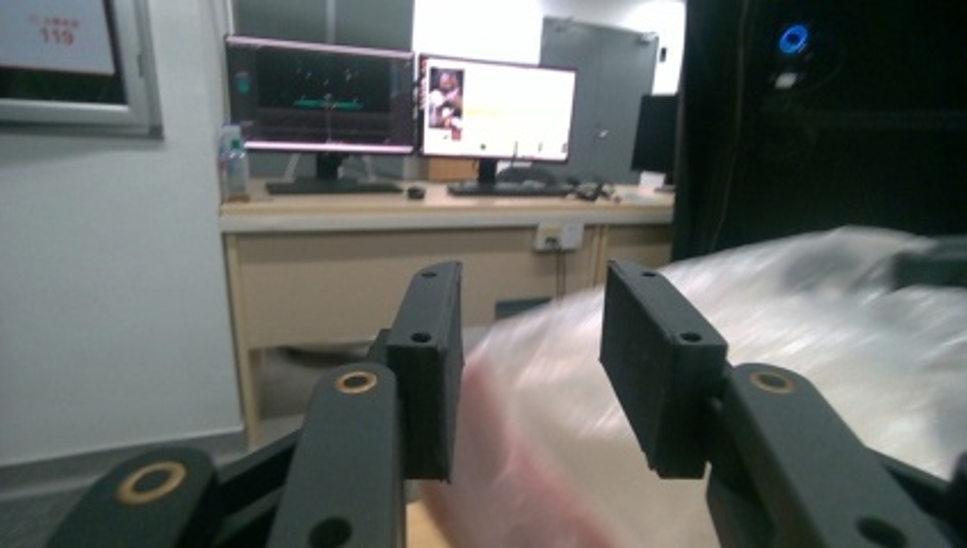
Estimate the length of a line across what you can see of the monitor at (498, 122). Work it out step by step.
Real size ≈ 57.5 cm
Endpoints: (421, 115), (569, 129)
Size in pixels = √((569 − 421)² + (129 − 115)²) = 149 px
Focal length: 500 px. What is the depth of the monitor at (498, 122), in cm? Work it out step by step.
Distance from the camera = focal length × real size / size in pixels = 500 × 57.5 / 149 = 193.0 cm
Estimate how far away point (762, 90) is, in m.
1.353
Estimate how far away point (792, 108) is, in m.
1.333
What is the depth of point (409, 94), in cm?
173.4
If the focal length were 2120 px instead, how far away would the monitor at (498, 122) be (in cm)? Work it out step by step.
Distance from the camera = focal length × real size / size in pixels = 2120 × 57.5 / 149 = 818.1 cm
